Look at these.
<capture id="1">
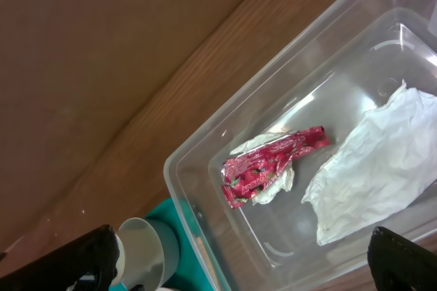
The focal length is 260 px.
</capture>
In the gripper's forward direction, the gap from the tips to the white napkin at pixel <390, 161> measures 16.5 cm.
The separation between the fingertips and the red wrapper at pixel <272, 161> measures 21.8 cm.
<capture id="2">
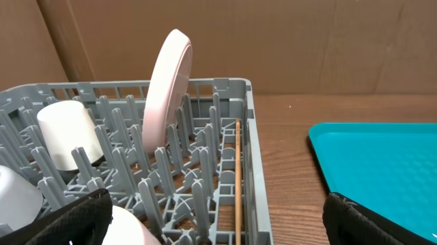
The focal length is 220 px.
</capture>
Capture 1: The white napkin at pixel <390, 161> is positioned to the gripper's right.
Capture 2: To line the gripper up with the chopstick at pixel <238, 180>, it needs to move 2.5 cm right.
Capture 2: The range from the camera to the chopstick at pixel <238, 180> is 29.5 cm.
